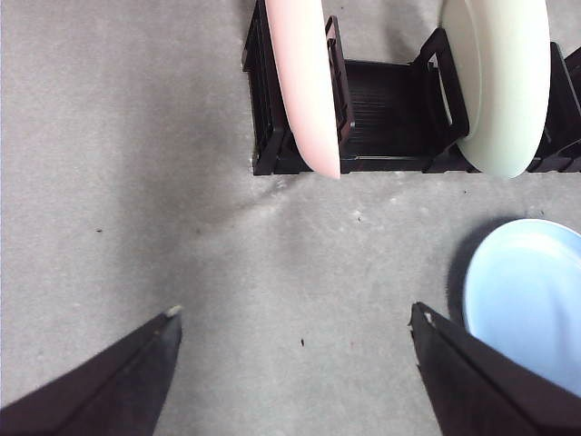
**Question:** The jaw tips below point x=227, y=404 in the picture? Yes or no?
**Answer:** no

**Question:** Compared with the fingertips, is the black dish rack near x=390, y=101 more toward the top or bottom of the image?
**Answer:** top

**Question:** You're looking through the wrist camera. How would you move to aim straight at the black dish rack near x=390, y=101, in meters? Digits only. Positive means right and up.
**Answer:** 0.094, 0.036

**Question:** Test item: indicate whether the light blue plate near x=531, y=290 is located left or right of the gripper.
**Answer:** right

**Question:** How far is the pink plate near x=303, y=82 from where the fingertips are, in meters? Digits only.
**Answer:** 0.151

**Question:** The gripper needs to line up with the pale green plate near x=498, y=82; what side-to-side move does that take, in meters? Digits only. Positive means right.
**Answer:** 0.134

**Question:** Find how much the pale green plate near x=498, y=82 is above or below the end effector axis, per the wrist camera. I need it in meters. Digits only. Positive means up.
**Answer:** 0.059

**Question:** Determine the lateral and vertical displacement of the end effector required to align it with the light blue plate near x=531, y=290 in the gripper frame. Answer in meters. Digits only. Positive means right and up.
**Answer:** 0.225, -0.133

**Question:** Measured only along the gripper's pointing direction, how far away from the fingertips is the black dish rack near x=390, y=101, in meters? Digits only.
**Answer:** 0.333

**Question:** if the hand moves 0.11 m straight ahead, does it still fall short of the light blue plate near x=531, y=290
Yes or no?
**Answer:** yes

